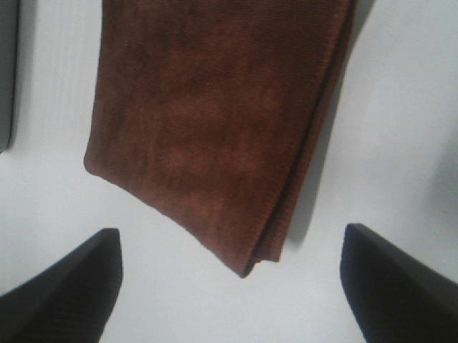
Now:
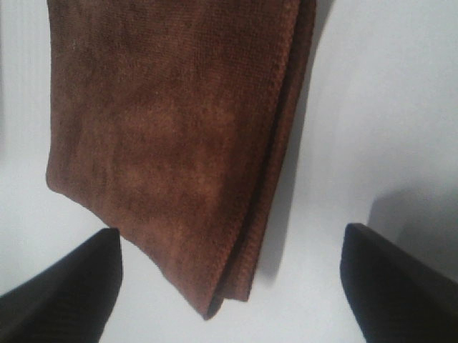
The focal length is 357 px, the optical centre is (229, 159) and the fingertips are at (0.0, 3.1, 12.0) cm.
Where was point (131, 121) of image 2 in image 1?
[178, 109]
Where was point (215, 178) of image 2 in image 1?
[258, 155]
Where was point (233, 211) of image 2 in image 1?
[273, 183]
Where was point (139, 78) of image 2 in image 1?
[189, 72]
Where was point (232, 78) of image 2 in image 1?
[281, 72]
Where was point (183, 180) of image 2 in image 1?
[225, 159]
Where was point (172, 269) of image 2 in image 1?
[211, 236]
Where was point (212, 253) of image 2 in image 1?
[251, 219]
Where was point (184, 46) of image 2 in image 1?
[239, 44]
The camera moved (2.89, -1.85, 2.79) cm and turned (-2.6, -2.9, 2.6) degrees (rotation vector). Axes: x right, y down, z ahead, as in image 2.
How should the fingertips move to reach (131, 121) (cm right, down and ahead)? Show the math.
In image 1: (178, 109)
Lens distortion: small
With the camera's turn undone = (178, 109) rotated by (2.6, 2.9, -2.6) degrees = (193, 95)
Shift in x = 193 - 131 = 62 px
Pixels from centre = 193 - 229 = -36 px
Depth = (focal length · move right - pixels from centre · move ahead) / shift = (357 · 2.89 - (-36) · 2.79) / 62 = (1031.73 - (-100.44)) / 62 = 1132.17 / 62 = 18.3 cm
Right of the camera = (x - centre x) · depth / focal length = (131 - 229) · 18.3 / 357 = -5.0 cm
Down from the camera = (y - centre y) · depth / focal length = (121 - 159) · 18.3 / 357 = -1.9 cm
From the fingertips = (right, down, depth) - fingertips = (-5.0, -1.9, 18.3) - (0.0, 3.1, 12.0) = (-5.0, -5.0, 6.3) cm
Between the fingers? no
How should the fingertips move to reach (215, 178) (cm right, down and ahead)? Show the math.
In image 1: (258, 155)
Lens distortion: small
With the camera's turn undone = (258, 155) rotated by (2.6, 2.9, -2.6) degrees = (276, 137)
Shift in x = 276 - 215 = 61 px
Pixels from centre = 276 - 229 = 47 px
Depth = (focal length · move right - pixels from centre · move ahead) / shift = (357 · 2.89 - 47 · 2.79) / 61 = (1031.73 - 131.13) / 61 = 900.6 / 61 = 14.8 cm
Right of the camera = (x - centre x) · depth / focal length = (215 - 229) · 14.8 / 357 = -0.6 cm
Down from the camera = (y - centre y) · depth / focal length = (178 - 159) · 14.8 / 357 = 0.8 cm
From the fingertips = (right, down, depth) - fingertips = (-0.6, 0.8, 14.8) - (0.0, 3.1, 12.0) = (-0.6, -2.3, 2.8) cm
Between the fingers? no
